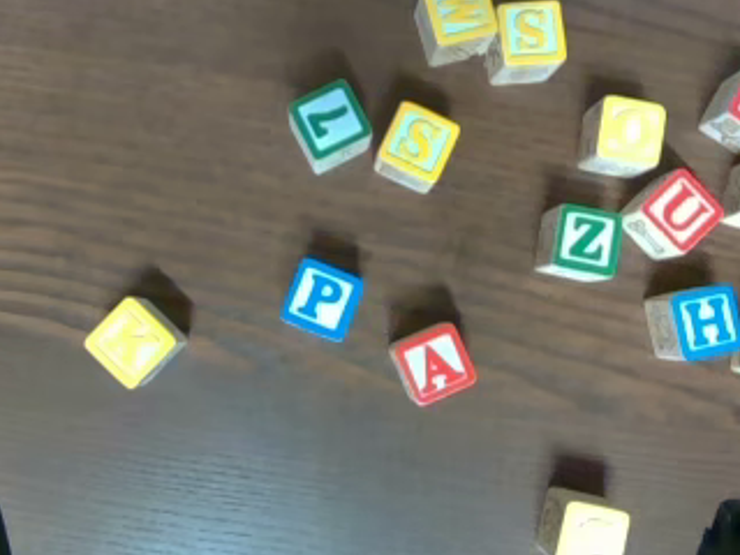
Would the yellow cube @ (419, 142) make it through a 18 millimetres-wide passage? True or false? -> False.
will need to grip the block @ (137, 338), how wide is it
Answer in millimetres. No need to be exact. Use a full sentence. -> The real-world width of the block @ (137, 338) is close to 34 millimetres.
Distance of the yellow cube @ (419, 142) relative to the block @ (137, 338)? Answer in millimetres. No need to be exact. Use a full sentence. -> Measured in 3D, the distance from the block @ (137, 338) to the yellow cube @ (419, 142) is 154 millimetres.
